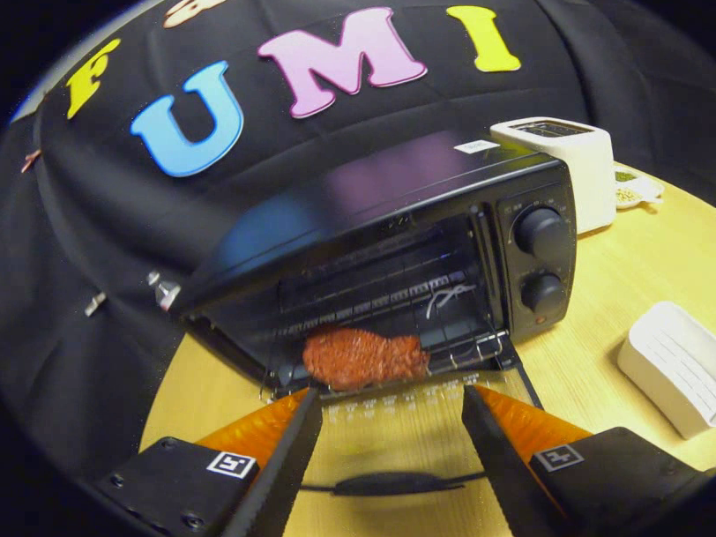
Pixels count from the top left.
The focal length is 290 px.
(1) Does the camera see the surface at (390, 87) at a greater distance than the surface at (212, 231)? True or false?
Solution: false
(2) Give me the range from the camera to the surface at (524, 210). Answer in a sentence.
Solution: Seen from the camera, the surface at (524, 210) lies at a depth of 0.155 meters.
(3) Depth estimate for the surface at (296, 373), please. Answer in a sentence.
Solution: Looking through the camera, the surface at (296, 373) is about 0.286 meters away.
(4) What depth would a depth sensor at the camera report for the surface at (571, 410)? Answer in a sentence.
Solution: The camera's distance to the surface at (571, 410) comes out to 0.162 meters.
